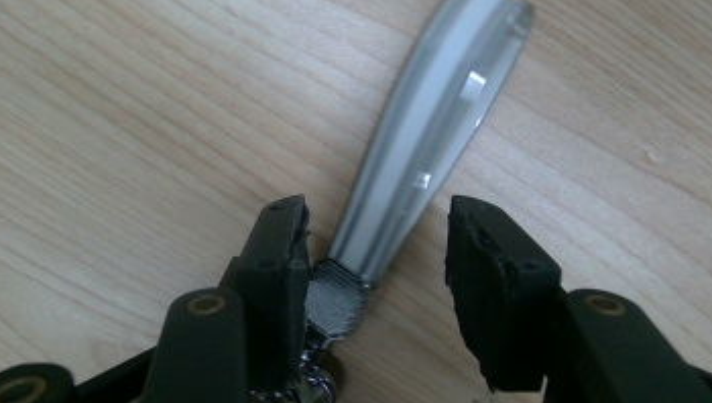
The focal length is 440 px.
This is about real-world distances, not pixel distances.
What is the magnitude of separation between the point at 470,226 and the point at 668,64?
0.08m

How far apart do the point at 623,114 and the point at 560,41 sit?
1.02 inches

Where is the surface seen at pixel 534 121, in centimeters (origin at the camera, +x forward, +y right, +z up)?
(11.9, 4.7, 2.1)

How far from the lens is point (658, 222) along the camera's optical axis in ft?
0.40

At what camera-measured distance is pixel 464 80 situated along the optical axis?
0.11m

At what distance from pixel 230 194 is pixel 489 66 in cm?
7.3

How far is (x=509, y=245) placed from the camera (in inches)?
3.05

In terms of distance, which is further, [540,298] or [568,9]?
[568,9]

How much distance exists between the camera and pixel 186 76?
0.11 m

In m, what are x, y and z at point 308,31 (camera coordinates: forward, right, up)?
(0.114, -0.012, 0.044)

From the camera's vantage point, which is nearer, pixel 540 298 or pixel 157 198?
pixel 540 298

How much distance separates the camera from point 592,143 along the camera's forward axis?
0.12m

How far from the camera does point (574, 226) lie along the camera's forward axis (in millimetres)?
121

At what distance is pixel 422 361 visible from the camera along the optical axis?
0.12m

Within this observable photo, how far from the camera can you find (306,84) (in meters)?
0.12

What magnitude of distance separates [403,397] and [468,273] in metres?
0.05

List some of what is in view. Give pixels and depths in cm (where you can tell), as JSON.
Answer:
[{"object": "ribbed metal clasp", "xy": [338, 300], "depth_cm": 11.3}, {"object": "key ring", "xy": [314, 391]}]
